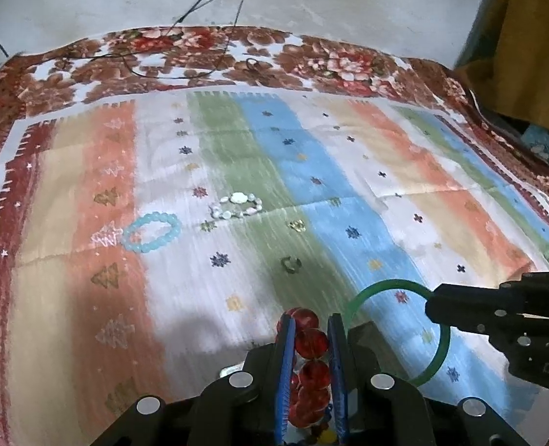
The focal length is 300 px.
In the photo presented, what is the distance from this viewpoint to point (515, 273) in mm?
417

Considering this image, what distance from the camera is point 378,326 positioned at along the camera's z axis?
1.012 feet

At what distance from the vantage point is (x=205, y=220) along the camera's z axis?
381mm

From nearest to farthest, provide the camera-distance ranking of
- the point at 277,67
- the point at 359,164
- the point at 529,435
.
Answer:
the point at 529,435, the point at 359,164, the point at 277,67

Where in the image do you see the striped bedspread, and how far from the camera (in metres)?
(62,320), 0.245 metres

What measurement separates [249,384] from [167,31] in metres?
1.082

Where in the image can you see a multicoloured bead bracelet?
[323, 437]

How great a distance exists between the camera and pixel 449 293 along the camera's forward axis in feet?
0.513

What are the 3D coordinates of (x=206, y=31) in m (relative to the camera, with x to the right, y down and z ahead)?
(-0.251, -0.658, 0.861)

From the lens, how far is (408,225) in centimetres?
45.1

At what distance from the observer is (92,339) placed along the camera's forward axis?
0.786 ft

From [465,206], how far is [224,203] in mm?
482

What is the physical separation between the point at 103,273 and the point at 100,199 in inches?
5.01

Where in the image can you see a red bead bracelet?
[312,359]

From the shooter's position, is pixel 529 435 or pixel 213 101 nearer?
pixel 529 435

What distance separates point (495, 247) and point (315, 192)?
36.9cm

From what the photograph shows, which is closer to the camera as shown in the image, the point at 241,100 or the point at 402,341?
the point at 402,341

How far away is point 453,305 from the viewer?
146mm

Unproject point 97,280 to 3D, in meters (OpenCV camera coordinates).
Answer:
(-0.198, 0.058, 0.287)

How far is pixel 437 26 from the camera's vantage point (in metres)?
1.050
